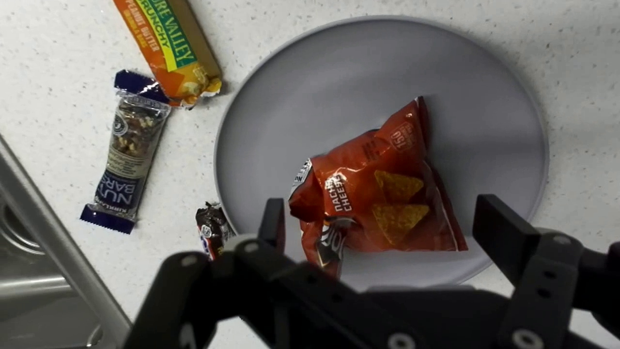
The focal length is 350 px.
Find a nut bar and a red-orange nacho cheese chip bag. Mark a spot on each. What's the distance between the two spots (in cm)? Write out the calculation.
Nut bar: pixel (143, 109), depth ≈ 28.1 cm
Red-orange nacho cheese chip bag: pixel (369, 201), depth ≈ 24.7 cm
Gap in the image plane ≈ 18.8 cm
Depth gap = 28.1 - 24.7 = 3.4 cm
Total distance = √(gap in the image plane² + depth gap²) = √(18.8² + 3.4²) = 19.1 cm
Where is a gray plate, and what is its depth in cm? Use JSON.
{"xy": [323, 91], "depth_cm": 27.0}
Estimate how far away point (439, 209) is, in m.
0.275
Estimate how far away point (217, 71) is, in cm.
26.6
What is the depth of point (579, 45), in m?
0.240
